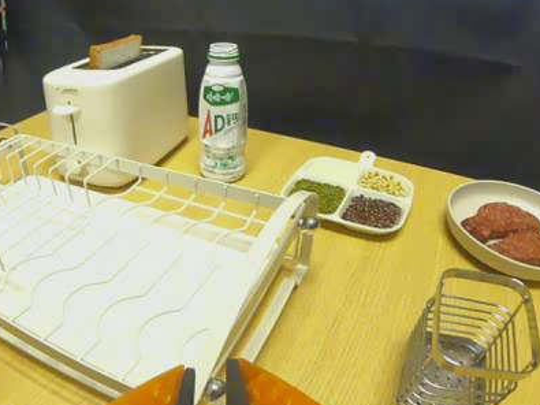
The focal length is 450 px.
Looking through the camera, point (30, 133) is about 70.0 cm away.
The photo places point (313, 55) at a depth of 70.7 cm.
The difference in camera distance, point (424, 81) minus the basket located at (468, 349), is 35.6 cm.
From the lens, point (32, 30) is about 80.9 cm away.
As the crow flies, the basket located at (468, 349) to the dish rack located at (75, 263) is 36.3 cm.
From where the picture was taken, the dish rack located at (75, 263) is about 40.0 cm away.
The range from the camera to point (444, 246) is 49.0 cm.
